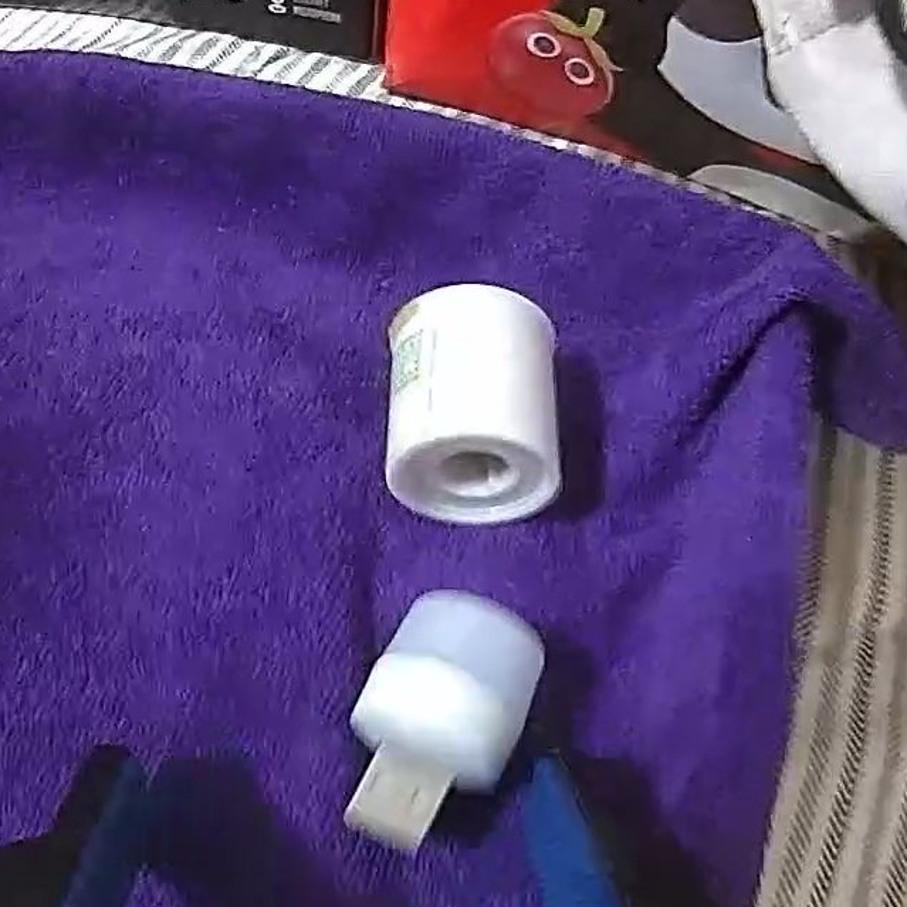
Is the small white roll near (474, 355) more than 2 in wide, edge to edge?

no

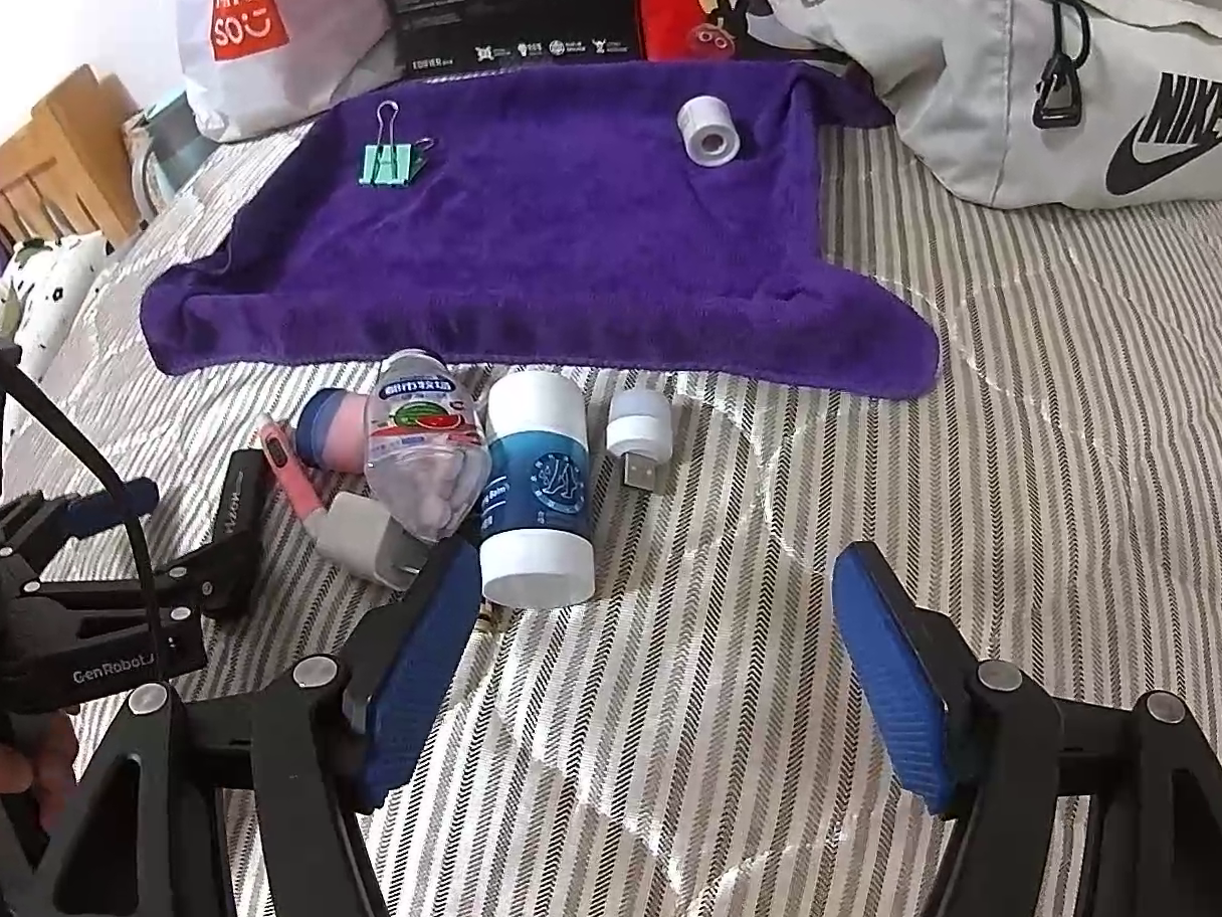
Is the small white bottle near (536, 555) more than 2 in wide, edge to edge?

no

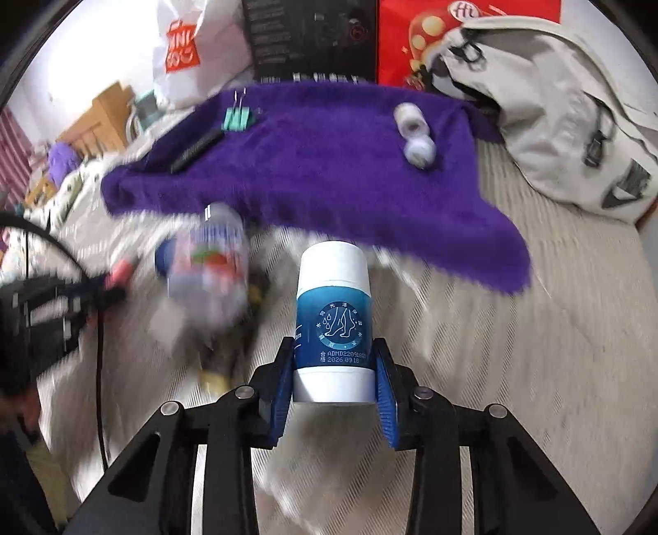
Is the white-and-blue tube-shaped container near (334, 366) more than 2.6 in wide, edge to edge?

no

